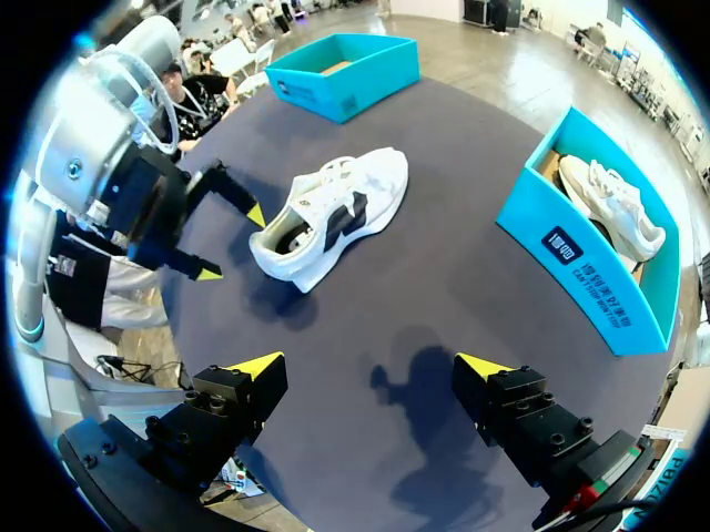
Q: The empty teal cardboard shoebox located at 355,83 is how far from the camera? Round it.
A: Close to 0.40 metres.
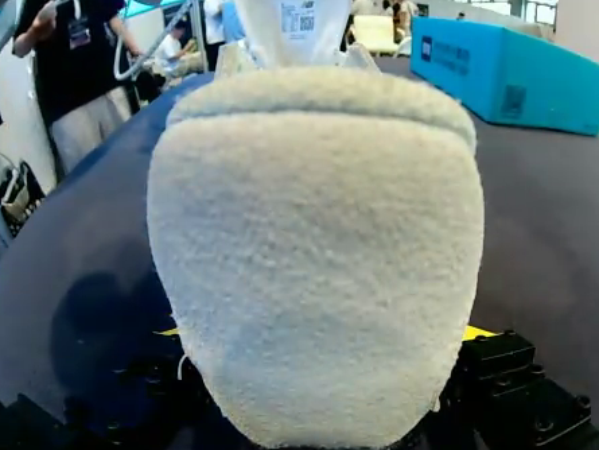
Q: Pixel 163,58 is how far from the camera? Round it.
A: Close to 3.15 metres.
